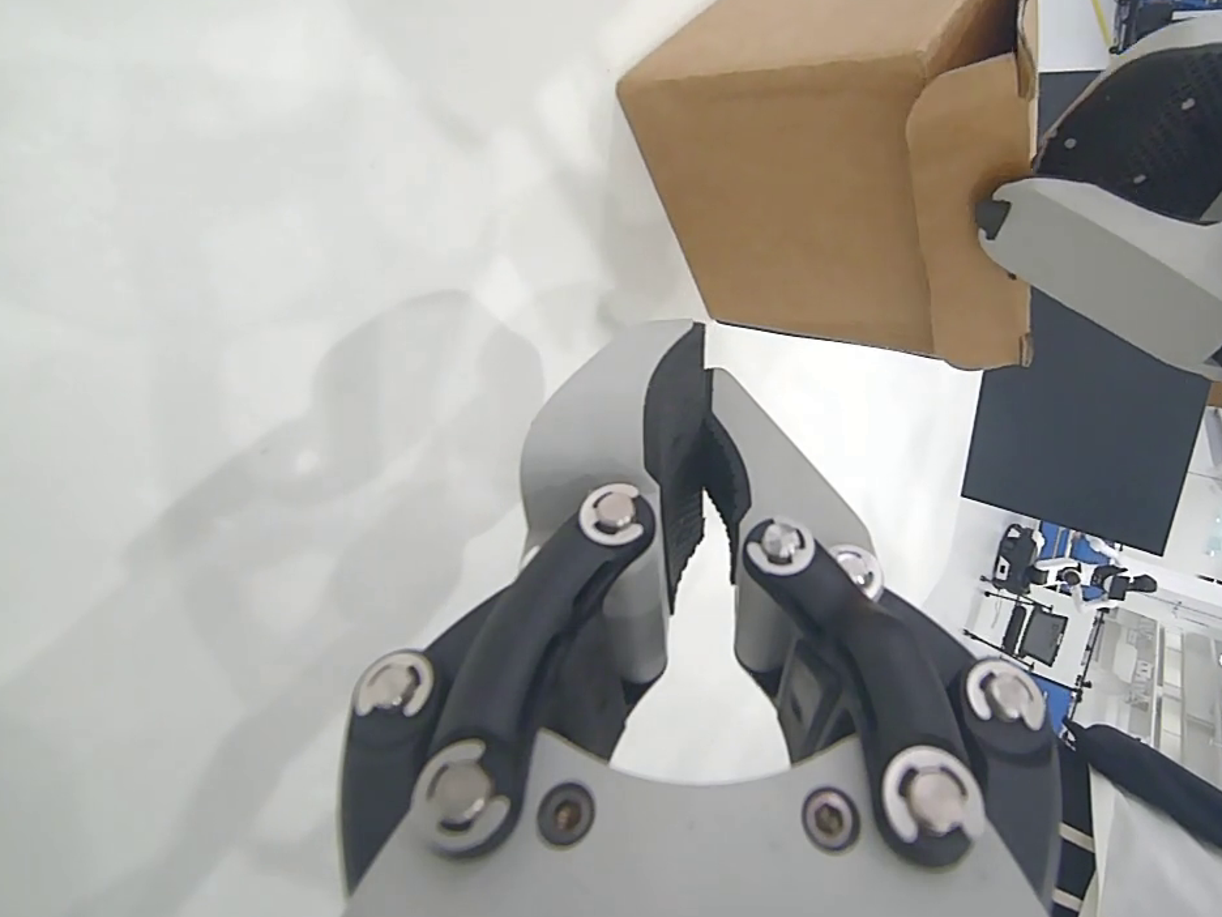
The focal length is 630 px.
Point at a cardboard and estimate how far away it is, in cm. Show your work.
Pixel: (827, 126)
Edge pixels: (639, 145), (1033, 145)
Span in pixels = 1033 - 639 = 394 px
Real span: about 9.3 cm
Depth = focal length * real span / span in pixels = 630 * 9.3 / 394 = 14.9 cm
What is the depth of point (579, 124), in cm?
14.9
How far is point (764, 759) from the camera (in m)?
0.329
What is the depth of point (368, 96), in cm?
10.9
